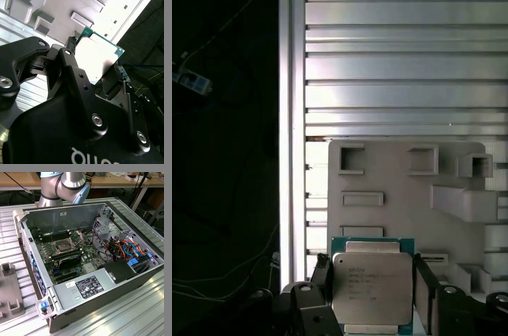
how far away is the cpu at pixel 372,287 from the camera in this shot
Tell me briefly. 141mm or so.
Can you measure the point at 309,78 to the point at 407,220? Answer in a sentence. They're about 241mm apart.
From this vantage point, how far off is the point at 309,78? Tell me briefly. Roughly 398mm from the viewpoint.
Give me the direct distance from the point at 175,116 to the cpu at pixel 372,287. Answer in a sentence. It's about 1375mm.
Depth-wise, how much farther is the point at 175,116 than the point at 389,166? Tell me briefly. Around 877mm, I think.
Depth of the point at 273,94 from the viewer? Tell me briefly. 1244mm or so.
